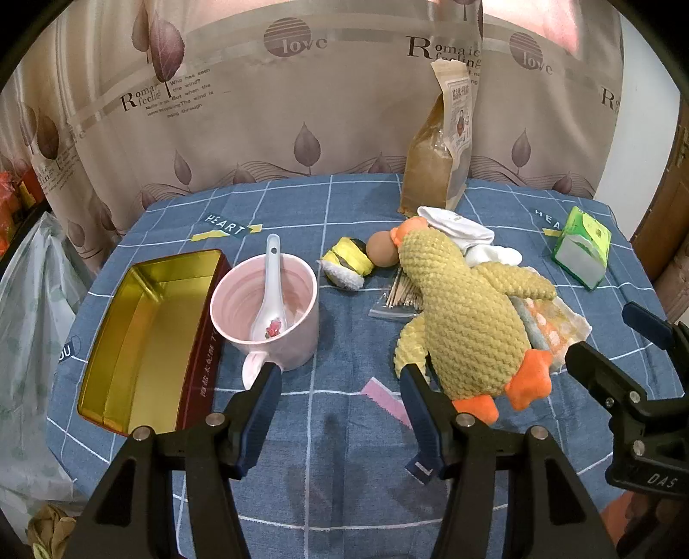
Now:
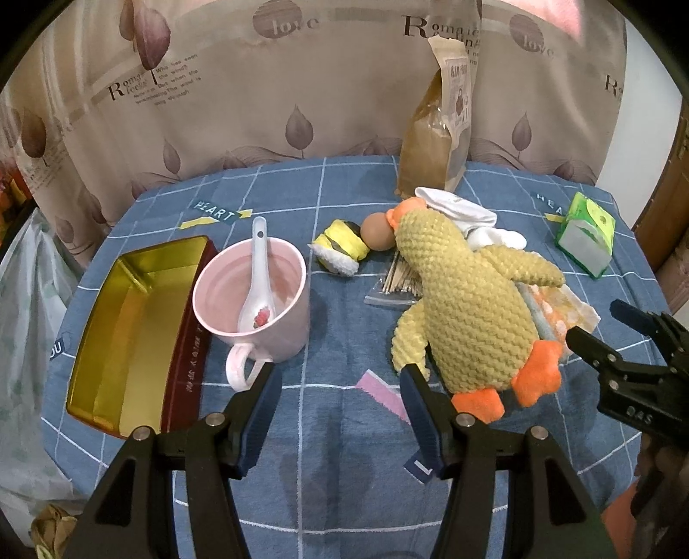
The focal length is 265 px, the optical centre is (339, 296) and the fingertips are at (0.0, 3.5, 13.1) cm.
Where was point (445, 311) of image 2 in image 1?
[443, 323]
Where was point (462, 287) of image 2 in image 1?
[460, 301]
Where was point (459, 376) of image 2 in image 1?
[456, 383]
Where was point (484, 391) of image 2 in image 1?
[480, 397]
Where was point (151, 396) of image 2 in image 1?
[160, 399]
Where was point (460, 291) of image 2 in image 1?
[457, 305]
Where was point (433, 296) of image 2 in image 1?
[433, 309]
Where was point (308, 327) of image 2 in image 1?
[317, 338]
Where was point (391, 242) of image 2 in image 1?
[395, 259]
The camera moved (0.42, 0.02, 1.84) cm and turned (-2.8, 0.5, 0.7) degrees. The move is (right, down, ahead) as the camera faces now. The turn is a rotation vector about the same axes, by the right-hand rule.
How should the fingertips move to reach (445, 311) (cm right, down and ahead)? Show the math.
In image 1: (443, 323)
Lens distortion: small
Corrected for the turn = (443, 323) rotated by (2.8, -0.5, -0.7) degrees = (440, 309)
Disparity in x = 440 - 445 = -5 px, too small to triangulate
Estimated depth ~ 19.7 cm
Right of the camera ~ 8.4 cm
Down from the camera ~ 1.2 cm
From the fingertips = (right, down, depth) - fingertips = (8.4, 1.2, 19.7) - (0.0, 3.5, 13.1) = (8.4, -2.3, 6.6) cm
Between the fingers? no
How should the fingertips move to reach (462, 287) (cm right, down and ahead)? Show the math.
In image 1: (460, 301)
Lens distortion: small
Corrected for the turn = (460, 301) rotated by (2.8, -0.5, -0.7) degrees = (457, 287)
Disparity in x = 457 - 462 = -5 px, too small to triangulate
Estimated depth ~ 18.8 cm
Right of the camera ~ 9.5 cm
Down from the camera ~ -0.7 cm
From the fingertips = (right, down, depth) - fingertips = (9.5, -0.7, 18.8) - (0.0, 3.5, 13.1) = (9.5, -4.2, 5.7) cm
Between the fingers? no
